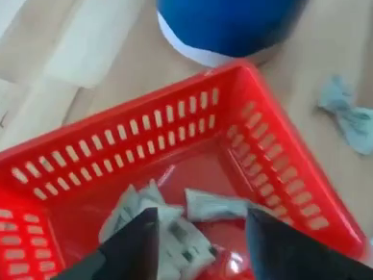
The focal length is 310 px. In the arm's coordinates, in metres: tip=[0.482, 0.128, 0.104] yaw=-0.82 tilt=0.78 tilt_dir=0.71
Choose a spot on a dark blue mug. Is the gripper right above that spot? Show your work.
Dark blue mug: at (231, 21)
Spot straight below the gripper: (188, 255)
Error right in the picture ≈ 0.022 m
Error up in the picture ≈ 0.123 m
Picture right, in the arm's axes = (cos(yaw), sin(yaw)) = (cos(-0.82), sin(-0.82)) = (0.682, -0.731)
Picture up, in the arm's axes = (-sin(yaw), cos(yaw)) = (0.731, 0.682)
Move = error right · picture right + error up · picture up = 0.022 · (0.682, -0.731) + 0.123 · (0.731, 0.682) = (0.105, 0.068) m
Goal = tip + move = (0.482, 0.128) + (0.105, 0.068) = (0.587, 0.196) m
Length of the move = √(0.105² + 0.068²) = 0.125 m
Lined up (within 0.02 m)? 0.125 ≥ 0.02, so no
